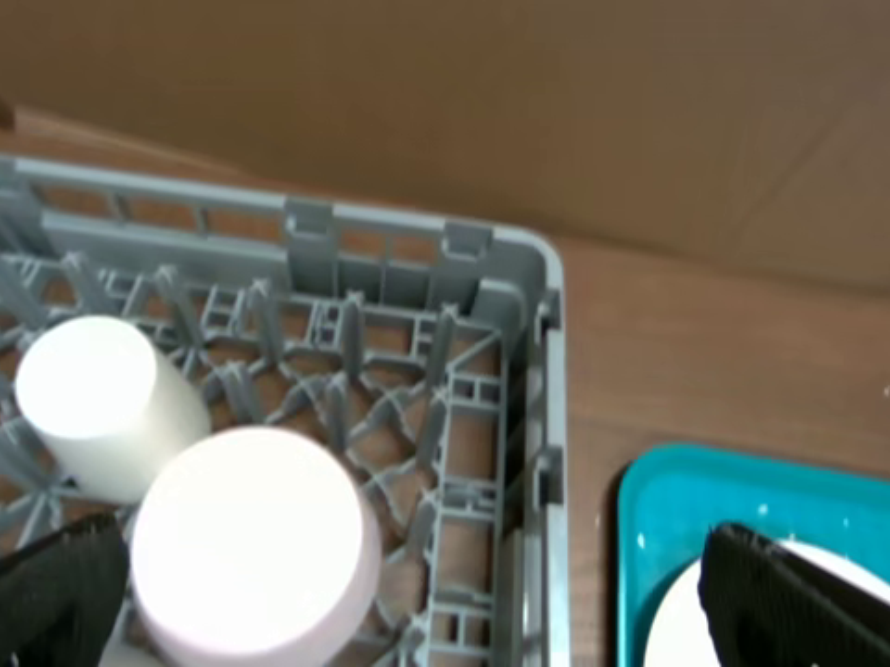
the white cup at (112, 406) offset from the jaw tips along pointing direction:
14.5 centimeters
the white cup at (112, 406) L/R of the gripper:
left
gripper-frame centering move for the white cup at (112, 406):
left by 12.9 centimeters, down by 6.8 centimeters
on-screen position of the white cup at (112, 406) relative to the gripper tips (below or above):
above
